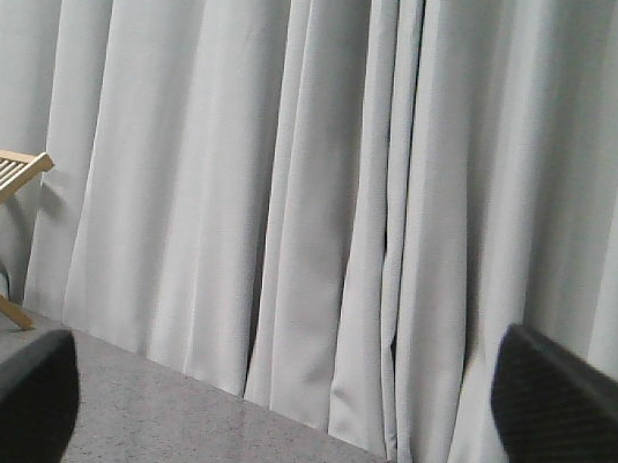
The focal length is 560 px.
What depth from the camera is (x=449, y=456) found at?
0.610m

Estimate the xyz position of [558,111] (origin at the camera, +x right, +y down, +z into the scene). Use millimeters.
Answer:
(238, -115, 546)

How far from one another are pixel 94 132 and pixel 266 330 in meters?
0.434

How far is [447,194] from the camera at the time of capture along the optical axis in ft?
1.933

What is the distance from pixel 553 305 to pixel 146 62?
616 mm

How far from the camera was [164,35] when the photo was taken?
0.798 m

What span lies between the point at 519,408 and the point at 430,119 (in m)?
0.500

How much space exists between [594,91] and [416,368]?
32.7cm

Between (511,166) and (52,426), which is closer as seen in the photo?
(52,426)

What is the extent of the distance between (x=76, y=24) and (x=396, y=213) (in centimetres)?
59.6

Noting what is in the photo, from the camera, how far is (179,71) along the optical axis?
2.667 feet

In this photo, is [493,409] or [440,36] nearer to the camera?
[493,409]

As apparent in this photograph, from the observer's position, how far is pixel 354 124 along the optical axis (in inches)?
26.72

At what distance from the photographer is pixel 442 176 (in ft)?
1.924

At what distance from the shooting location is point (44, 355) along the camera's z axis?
99 millimetres

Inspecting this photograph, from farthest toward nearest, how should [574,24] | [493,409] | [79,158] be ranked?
[79,158], [574,24], [493,409]

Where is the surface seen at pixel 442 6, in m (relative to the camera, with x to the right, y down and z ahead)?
(0.134, -0.225, 0.565)

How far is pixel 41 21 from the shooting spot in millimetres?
919

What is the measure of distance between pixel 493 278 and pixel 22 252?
818 millimetres

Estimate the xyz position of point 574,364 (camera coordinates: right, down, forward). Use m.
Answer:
(0.045, 0.022, 0.098)

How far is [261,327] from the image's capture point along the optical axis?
72.2cm

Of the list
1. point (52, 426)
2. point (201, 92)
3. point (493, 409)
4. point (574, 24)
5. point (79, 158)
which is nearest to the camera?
point (52, 426)

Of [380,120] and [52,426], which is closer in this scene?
[52,426]
